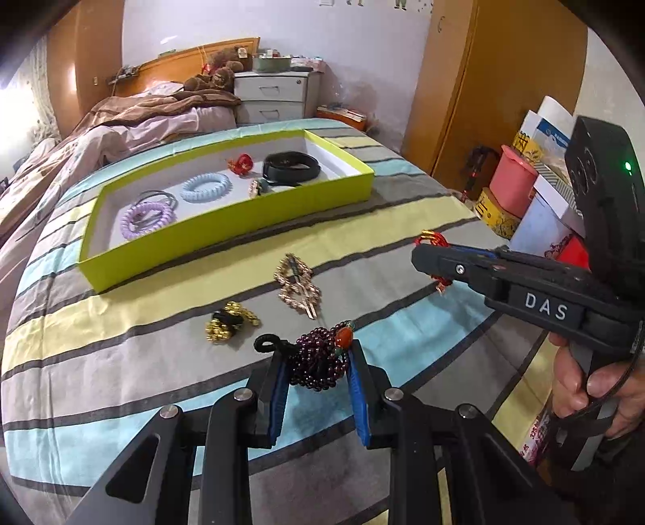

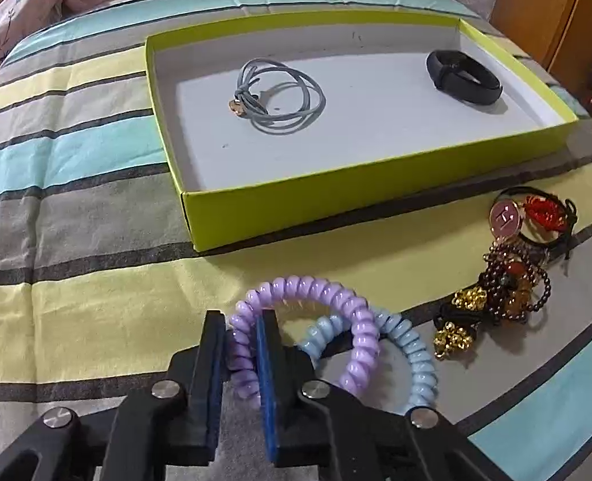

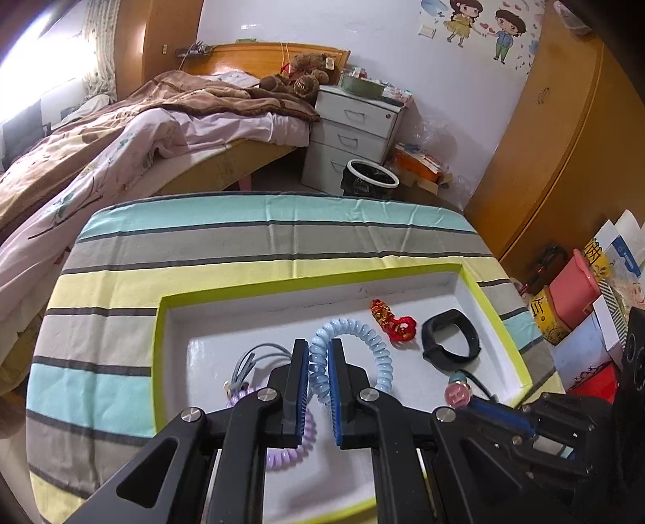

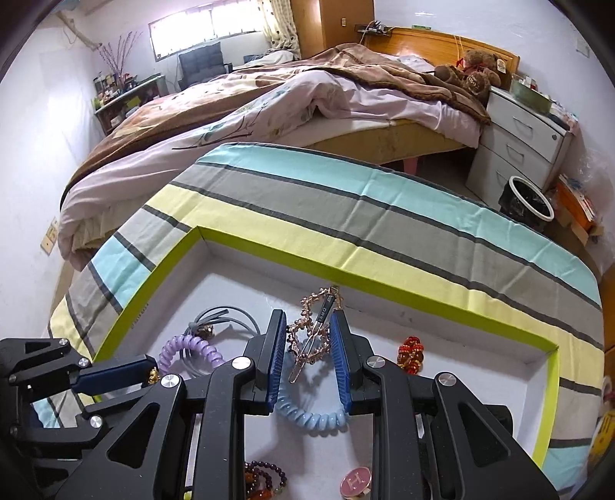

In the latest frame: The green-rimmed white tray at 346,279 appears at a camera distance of 13.3 centimetres.
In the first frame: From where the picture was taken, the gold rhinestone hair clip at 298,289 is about 16.9 centimetres away.
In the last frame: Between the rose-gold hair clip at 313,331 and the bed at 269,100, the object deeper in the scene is the bed.
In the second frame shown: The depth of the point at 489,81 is 23.8 centimetres.
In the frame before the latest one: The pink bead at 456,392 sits 13.1 centimetres from the camera.
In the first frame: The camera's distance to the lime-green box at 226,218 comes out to 17.3 centimetres.
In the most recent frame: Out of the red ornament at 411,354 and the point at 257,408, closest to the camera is the point at 257,408.
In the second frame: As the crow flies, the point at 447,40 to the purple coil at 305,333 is 29.7 centimetres.
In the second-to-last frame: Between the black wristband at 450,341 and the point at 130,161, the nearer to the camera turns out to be the black wristband at 450,341.
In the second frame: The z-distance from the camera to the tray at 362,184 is 14.1 centimetres.
